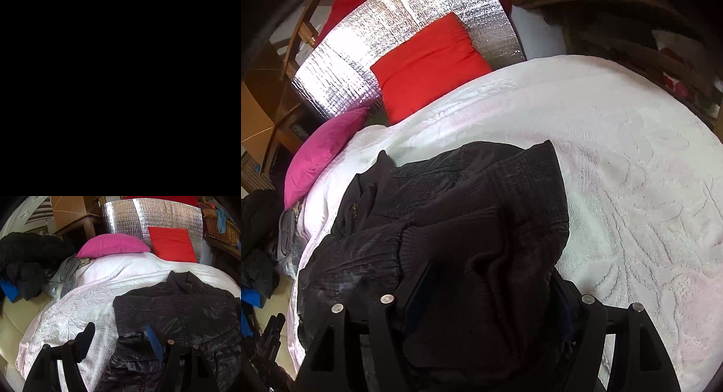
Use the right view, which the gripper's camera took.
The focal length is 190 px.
Give me the range from the camera to the black jacket at x=476, y=211.
=> Approx. 11.3 cm.
I need to know if the point at x=442, y=222 is closer than 30 cm to the camera. (Y/N)
=> Y.
What distance is the point at x=550, y=331 from the camera at?
=> Approx. 7.8 cm.
The point at x=508, y=222 is how far from the camera?
=> Approx. 10.7 cm.
